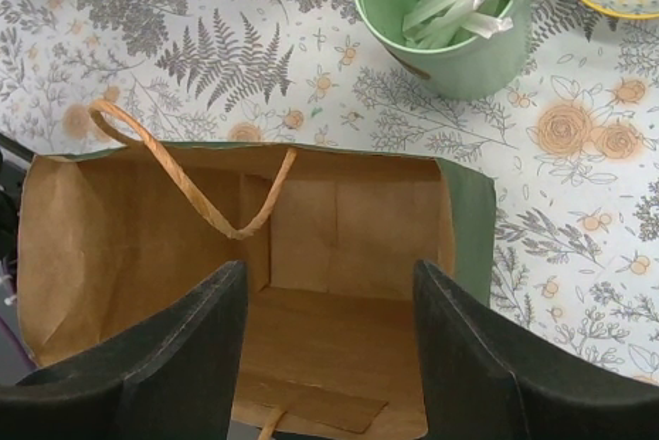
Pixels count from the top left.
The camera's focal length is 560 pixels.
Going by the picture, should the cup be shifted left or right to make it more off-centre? right
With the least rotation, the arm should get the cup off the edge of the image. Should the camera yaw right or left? left
